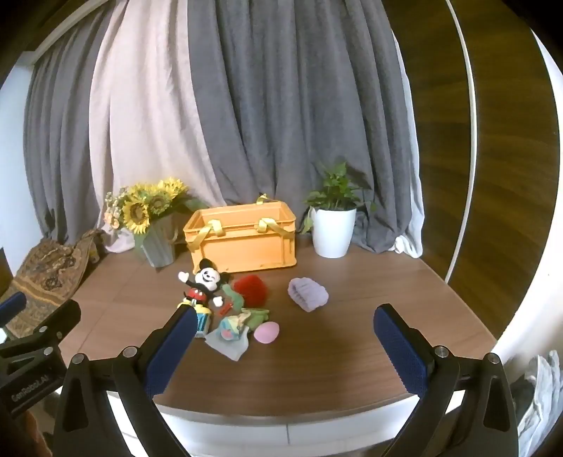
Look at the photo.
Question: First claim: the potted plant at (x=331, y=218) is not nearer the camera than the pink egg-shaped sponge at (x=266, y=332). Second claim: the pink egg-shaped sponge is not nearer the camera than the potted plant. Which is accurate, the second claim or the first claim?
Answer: the first claim

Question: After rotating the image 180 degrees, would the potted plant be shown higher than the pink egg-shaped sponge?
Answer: no

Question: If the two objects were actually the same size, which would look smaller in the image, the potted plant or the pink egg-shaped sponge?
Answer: the potted plant

